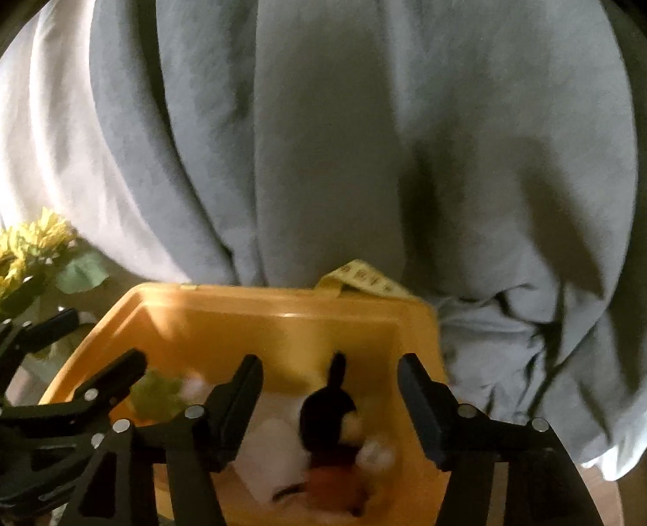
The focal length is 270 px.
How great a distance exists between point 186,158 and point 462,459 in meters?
0.271

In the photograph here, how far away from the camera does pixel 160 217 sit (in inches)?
9.46

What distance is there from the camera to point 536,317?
0.709ft

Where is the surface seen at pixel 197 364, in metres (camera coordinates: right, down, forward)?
(-0.145, 0.113, 0.266)

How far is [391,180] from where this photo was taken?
0.635 feet

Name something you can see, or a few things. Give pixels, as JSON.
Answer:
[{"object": "black mouse plush", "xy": [329, 436]}]

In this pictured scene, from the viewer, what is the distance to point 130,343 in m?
0.206

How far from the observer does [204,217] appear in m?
0.245

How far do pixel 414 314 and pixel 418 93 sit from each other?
0.184 meters

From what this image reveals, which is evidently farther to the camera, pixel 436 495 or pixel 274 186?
pixel 274 186

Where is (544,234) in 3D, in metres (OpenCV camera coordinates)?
(0.181, -0.028, 0.165)

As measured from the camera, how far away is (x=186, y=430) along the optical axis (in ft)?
0.203

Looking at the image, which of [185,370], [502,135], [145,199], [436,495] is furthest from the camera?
[185,370]

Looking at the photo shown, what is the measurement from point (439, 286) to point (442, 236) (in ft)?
0.243

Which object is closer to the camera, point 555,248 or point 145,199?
point 555,248

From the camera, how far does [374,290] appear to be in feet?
0.663

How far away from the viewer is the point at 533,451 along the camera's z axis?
4.6 centimetres

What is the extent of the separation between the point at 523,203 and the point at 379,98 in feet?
0.429
